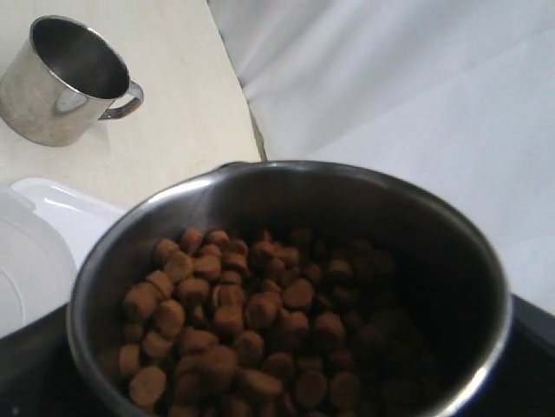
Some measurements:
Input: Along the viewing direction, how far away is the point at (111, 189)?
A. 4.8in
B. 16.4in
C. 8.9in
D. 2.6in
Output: B.
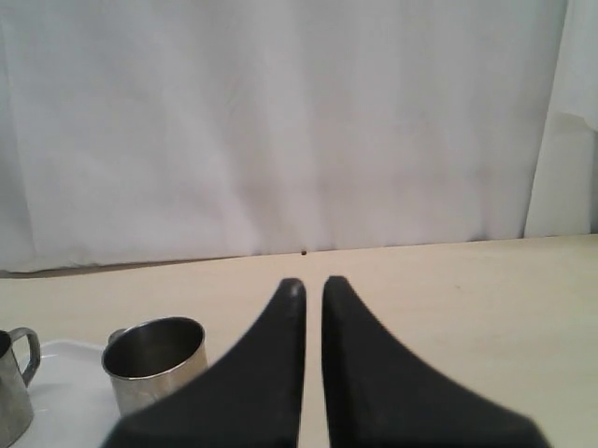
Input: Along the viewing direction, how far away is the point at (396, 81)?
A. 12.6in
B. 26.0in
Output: B.
